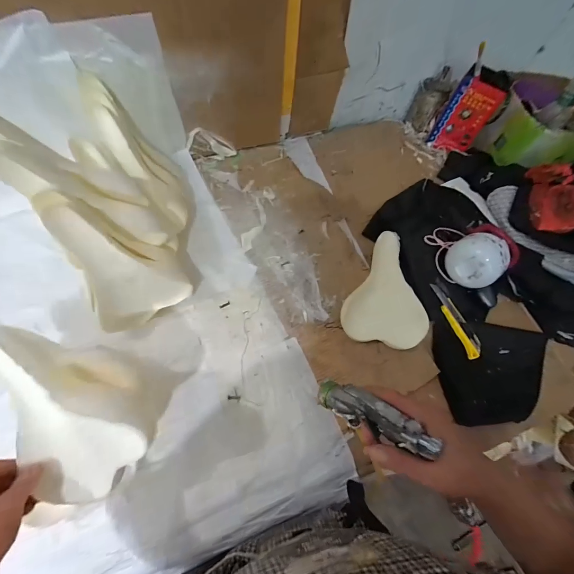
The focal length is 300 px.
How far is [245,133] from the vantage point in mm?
778

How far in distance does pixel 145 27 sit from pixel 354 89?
577 mm

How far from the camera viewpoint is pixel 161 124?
69.7 cm

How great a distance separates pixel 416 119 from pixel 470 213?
1.242 feet

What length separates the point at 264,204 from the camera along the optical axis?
74.4 cm

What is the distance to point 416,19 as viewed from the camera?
0.739 metres

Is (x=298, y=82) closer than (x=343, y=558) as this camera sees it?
No

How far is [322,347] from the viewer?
0.612 metres

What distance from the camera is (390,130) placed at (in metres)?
0.924

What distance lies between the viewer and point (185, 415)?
1.777 ft

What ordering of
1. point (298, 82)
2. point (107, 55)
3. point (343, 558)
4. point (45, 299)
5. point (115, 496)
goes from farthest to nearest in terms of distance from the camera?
point (298, 82)
point (45, 299)
point (107, 55)
point (115, 496)
point (343, 558)

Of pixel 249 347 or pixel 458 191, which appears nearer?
pixel 249 347

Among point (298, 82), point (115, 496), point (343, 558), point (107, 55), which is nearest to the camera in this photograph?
point (343, 558)

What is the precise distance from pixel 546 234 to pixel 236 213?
0.725 metres

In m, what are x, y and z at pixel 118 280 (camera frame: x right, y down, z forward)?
(-0.290, -0.011, 0.523)

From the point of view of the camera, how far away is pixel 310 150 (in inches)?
32.34

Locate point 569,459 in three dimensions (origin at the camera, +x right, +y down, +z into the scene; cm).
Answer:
(83.7, 51.2, 89.8)

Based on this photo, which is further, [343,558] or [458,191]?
[458,191]

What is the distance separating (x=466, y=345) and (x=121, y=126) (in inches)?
31.90

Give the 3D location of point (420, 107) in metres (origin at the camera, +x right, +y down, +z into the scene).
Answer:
(0.398, -0.534, 0.904)

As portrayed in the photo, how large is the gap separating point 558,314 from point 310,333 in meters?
0.626

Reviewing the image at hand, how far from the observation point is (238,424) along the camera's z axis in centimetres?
54.6

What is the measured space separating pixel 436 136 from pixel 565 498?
4.929 feet
